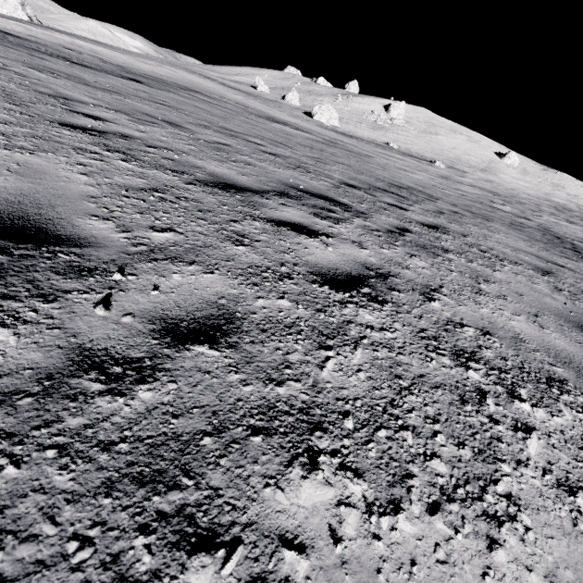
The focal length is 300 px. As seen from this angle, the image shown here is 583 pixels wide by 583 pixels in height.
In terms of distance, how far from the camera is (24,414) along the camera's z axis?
918 mm

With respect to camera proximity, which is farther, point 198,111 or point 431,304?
point 198,111

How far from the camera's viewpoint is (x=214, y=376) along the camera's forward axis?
1.25 metres

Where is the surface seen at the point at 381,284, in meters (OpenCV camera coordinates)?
(0.80, -0.06, 2.62)

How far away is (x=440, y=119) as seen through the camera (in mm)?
66173

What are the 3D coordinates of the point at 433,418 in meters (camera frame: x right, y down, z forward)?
(0.69, 0.62, 1.44)

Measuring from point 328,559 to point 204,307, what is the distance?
46.1 inches

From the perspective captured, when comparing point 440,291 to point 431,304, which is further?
point 440,291

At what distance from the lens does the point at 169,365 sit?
4.04 feet

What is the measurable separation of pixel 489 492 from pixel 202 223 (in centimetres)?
248

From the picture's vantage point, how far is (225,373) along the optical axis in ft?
4.21

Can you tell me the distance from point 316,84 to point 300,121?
206ft

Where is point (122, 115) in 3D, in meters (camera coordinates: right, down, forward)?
(-3.13, -3.28, 5.47)

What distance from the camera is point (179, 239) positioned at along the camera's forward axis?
7.15 ft

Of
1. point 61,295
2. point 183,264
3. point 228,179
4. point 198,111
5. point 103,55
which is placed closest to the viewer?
point 61,295

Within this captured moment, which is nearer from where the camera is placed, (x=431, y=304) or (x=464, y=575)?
(x=464, y=575)

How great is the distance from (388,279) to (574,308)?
3100mm

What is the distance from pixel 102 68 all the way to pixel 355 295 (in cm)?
1640

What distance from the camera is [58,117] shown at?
4062 mm

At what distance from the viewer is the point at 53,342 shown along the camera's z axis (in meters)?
1.15

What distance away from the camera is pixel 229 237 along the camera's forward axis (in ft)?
8.09

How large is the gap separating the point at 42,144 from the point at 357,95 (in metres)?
79.9

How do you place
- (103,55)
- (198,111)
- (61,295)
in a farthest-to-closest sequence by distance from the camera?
(103,55) → (198,111) → (61,295)
